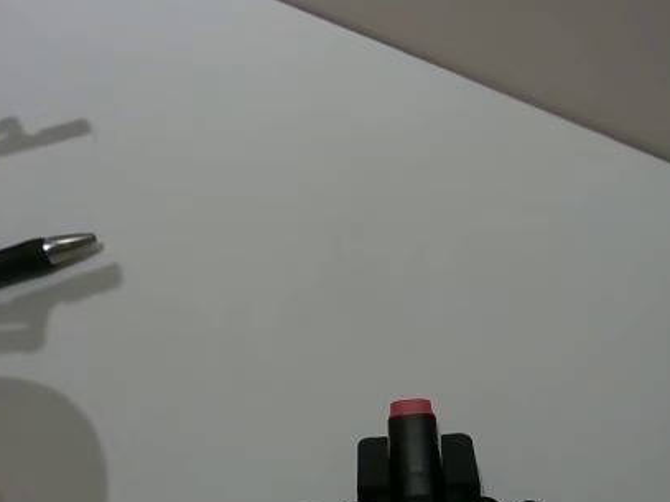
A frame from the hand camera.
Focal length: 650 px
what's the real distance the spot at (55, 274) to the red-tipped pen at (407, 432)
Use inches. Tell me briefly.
6.1 in

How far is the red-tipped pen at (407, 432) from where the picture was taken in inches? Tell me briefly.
Close to 5.9 in.

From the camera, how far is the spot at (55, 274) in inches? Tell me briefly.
9.7 in from the camera.

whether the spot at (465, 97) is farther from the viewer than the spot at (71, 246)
Yes

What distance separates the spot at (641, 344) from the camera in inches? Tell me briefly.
Maybe 7.9 in.

